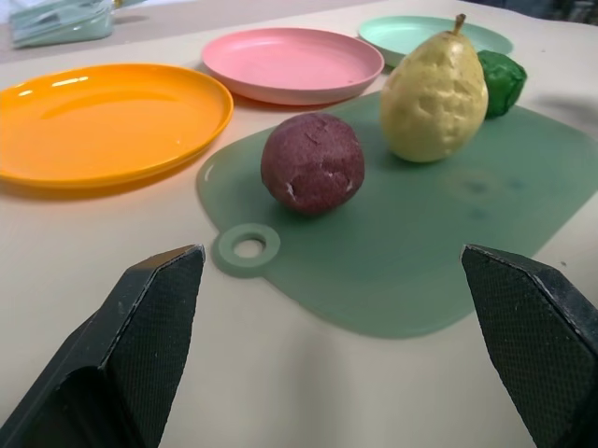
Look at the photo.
Comparing pixel 576,297 with pixel 170,254, the nearer to the camera is pixel 576,297.
The Euclidean distance from pixel 128,299 to pixel 432,204 measures 20.9 centimeters.
The range from the camera to pixel 234,102 is 35.1 centimeters.
From where the picture was taken, pixel 134,97 is about 34.8 centimeters away.
The camera is separated from pixel 128,299 by 6.7 centimeters.
Taking depth into account, pixel 134,97 and pixel 576,297 are 37.5 centimeters apart.
Of pixel 432,204 and pixel 278,241, the lower depth value goes to pixel 278,241.
